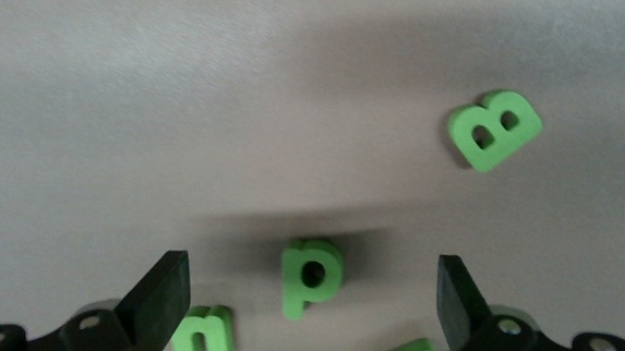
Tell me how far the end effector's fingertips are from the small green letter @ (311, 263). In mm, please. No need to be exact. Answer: 17 millimetres
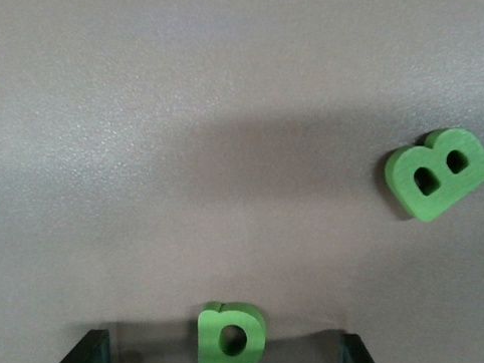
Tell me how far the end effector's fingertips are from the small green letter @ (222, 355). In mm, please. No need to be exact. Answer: 23 millimetres
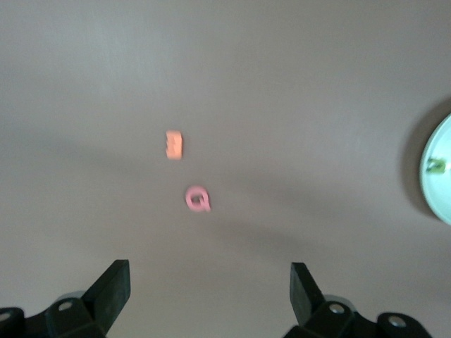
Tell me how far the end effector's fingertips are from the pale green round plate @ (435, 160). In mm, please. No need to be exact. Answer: 396 millimetres
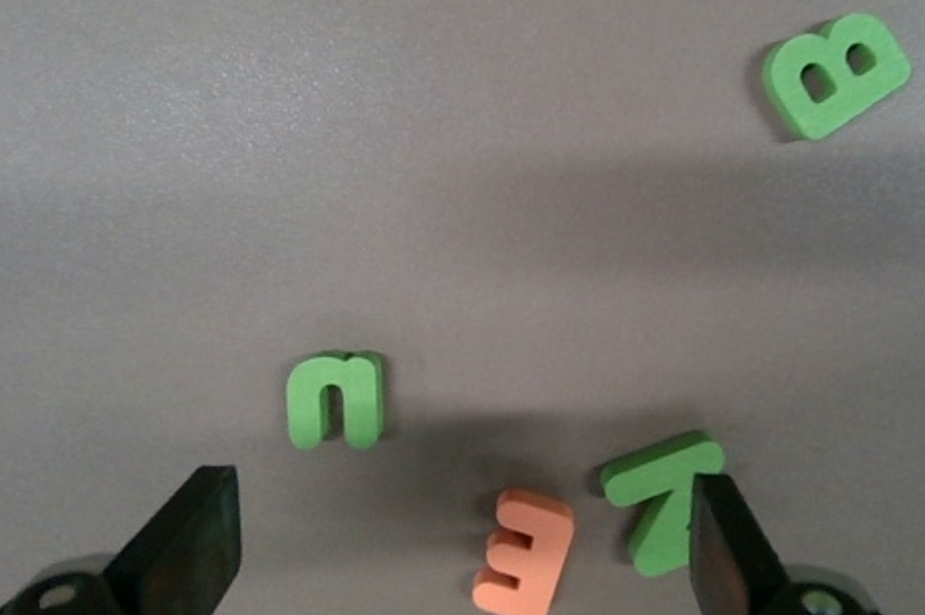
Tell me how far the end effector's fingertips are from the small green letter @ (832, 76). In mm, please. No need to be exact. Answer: 133 millimetres
